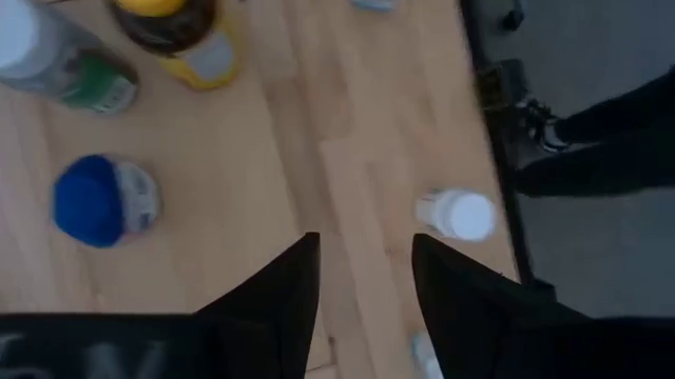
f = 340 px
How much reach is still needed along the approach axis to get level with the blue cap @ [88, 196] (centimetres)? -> 11.8 centimetres.
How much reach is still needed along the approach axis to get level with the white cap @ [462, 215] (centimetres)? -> 18.7 centimetres.
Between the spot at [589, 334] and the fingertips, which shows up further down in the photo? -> The spot at [589, 334].
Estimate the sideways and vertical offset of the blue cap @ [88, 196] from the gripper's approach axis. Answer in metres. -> Left by 0.182 metres / down by 0.025 metres.
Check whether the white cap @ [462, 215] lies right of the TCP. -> Yes.
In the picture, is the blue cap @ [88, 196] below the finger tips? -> No.
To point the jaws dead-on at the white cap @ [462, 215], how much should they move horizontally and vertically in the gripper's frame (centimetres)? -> Right by 10.0 centimetres / down by 6.9 centimetres.
